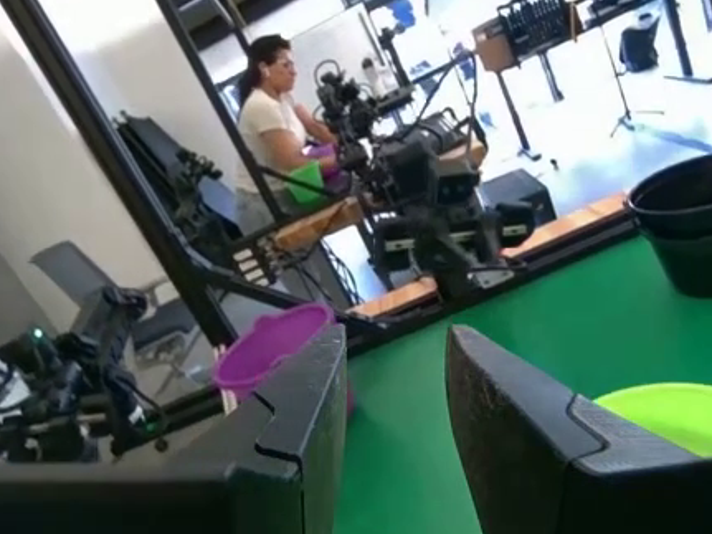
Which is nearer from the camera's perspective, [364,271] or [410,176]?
[410,176]

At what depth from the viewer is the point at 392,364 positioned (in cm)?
77.3

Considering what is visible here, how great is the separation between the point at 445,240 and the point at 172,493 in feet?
1.854

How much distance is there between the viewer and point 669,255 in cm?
58.5

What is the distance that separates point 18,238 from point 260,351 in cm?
402.2

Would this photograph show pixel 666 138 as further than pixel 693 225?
Yes

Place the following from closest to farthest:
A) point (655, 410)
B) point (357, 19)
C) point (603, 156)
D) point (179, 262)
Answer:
point (655, 410) < point (179, 262) < point (357, 19) < point (603, 156)

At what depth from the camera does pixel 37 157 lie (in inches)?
146.05

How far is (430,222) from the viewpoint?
23.68 inches

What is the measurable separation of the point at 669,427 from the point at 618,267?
415 mm

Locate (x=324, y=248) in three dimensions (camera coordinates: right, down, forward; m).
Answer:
(-0.125, -0.073, 2.156)

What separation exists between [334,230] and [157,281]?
2.228 meters

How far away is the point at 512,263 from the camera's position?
33.14 inches

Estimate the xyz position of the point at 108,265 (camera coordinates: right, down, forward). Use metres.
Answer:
(-1.780, -0.013, 3.852)

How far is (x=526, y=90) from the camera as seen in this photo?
417.9 cm

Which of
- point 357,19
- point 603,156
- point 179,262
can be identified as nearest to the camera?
point 179,262

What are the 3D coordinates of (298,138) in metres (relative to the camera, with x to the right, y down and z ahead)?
(-0.251, -0.561, 2.339)

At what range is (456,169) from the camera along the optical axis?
60.9cm

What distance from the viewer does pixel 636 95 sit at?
4199 mm

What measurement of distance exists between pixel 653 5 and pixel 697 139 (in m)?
1.596

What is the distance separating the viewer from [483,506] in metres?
0.085

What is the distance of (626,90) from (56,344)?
4.548m

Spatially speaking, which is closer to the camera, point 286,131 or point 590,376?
point 590,376
